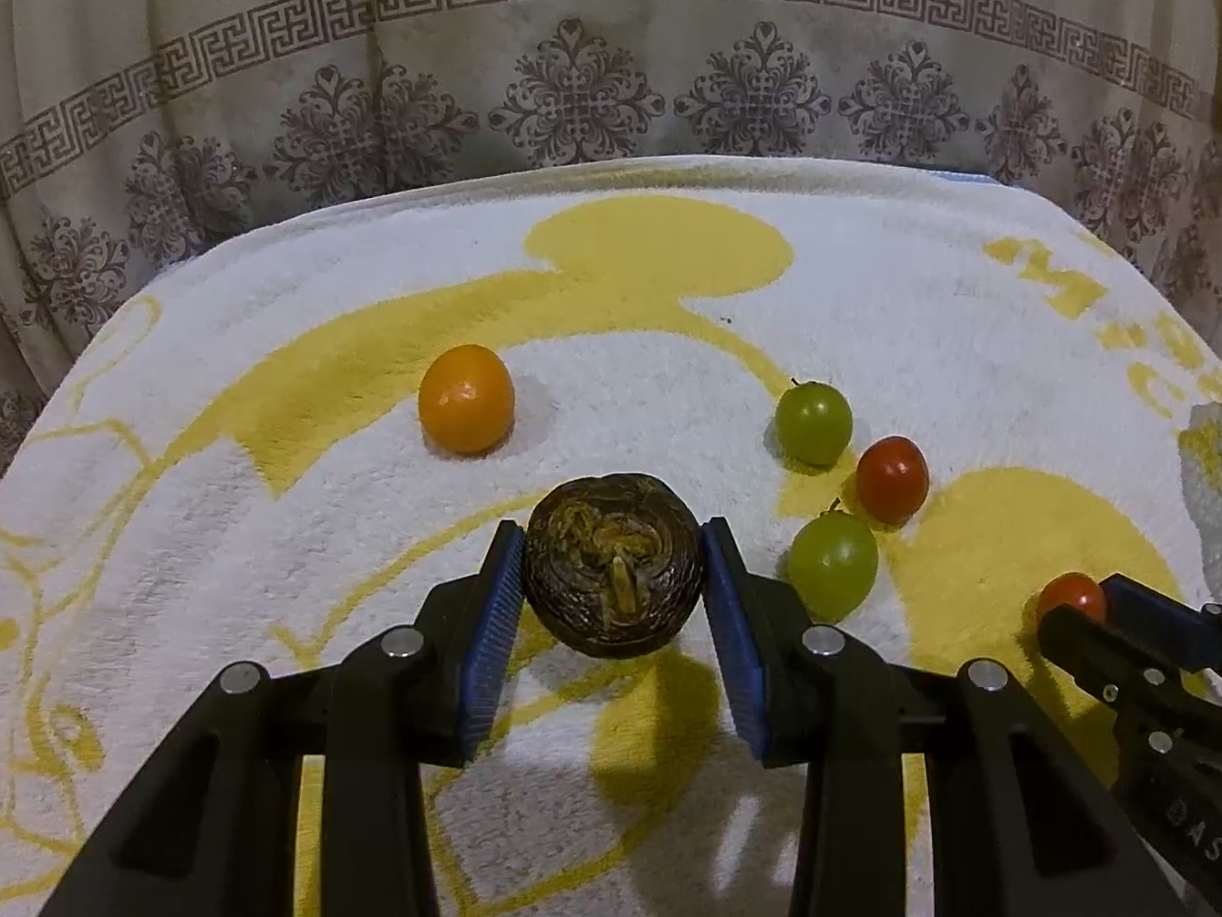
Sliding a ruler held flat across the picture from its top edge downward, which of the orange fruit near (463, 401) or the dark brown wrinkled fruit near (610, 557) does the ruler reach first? the orange fruit
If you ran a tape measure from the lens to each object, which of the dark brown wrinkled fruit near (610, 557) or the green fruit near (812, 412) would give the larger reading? the green fruit
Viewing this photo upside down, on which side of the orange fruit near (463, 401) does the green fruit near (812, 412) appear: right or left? left
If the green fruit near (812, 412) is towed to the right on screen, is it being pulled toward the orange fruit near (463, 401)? no
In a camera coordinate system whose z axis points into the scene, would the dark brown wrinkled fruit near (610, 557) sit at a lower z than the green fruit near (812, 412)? yes
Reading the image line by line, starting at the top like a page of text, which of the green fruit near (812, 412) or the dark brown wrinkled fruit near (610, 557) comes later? the dark brown wrinkled fruit
